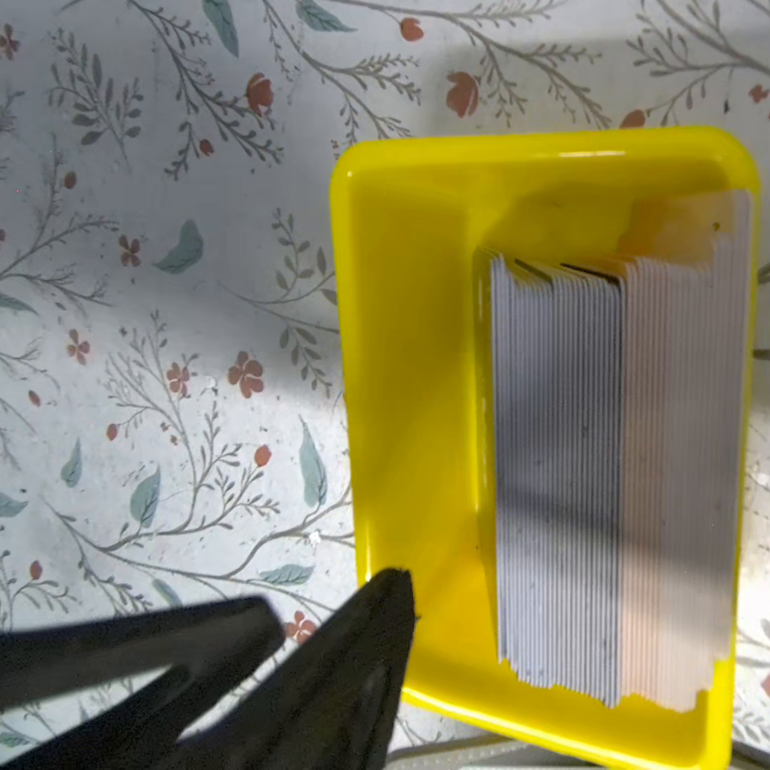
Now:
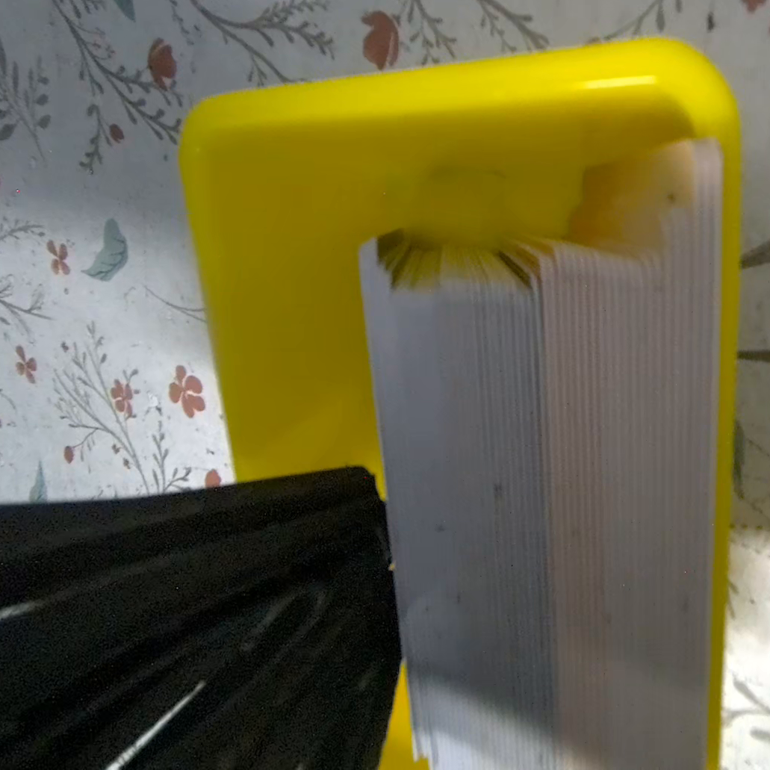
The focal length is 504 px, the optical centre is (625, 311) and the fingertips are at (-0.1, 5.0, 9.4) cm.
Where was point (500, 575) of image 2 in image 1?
[582, 495]
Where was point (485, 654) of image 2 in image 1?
[557, 559]
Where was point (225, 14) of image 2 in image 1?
[325, 60]
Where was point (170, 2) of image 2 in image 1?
[274, 45]
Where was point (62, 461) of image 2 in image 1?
[103, 439]
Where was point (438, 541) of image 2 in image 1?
[536, 471]
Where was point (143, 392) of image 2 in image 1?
[201, 374]
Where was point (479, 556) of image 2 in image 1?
[560, 483]
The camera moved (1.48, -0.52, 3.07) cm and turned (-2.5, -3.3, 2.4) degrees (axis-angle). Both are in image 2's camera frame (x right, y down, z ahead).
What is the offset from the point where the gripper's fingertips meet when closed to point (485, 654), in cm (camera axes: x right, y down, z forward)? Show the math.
Same point in image 1: (557, 559)
Lens distortion: small
With the camera's turn undone = (557, 559) rotated by (2.5, 3.3, -2.4) degrees = (597, 533)
Disparity in y = 533 - 654 = -121 px
Pixels from centre = 533 - 311 = 222 px
Depth = (focal length * move down - pixels from centre * move ahead) / disparity = (504 * (-0.52) - 222 * 3.07) / (-121) = (-262.08 - 681.54) / (-121) = -943.62 / (-121) = 7.8 cm
Right of the camera ~ -2.2 cm
Down from the camera ~ 5.0 cm
Offset = (right, down, depth) - fingertips = (-2.2, 5.0, 7.8) - (-0.1, 5.0, 9.4) = (-2.1, 0.0, -1.6) cm
Between the fingers? maybe
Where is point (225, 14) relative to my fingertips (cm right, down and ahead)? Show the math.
Same point in image 1: (325, 60)
Lens distortion: small
With the camera's turn undone = (325, 60) rotated by (2.5, 3.3, -2.4) degrees = (347, 53)
Disparity in x = 347 - 225 = 122 px
Pixels from centre = 347 - 625 = -278 px
Depth = (focal length * move right - pixels from centre * move ahead) / disparity = (504 * 1.48 - (-278) * 3.07) / 122 = (745.92 - (-853.46)) / 122 = 1599.38 / 122 = 13.1 cm
Right of the camera ~ -10.4 cm
Down from the camera ~ -7.3 cm
Offset = (right, down, depth) - fingertips = (-10.4, -7.3, 13.1) - (-0.1, 5.0, 9.4) = (-10.3, -12.3, 3.7) cm
Between the fingers? no
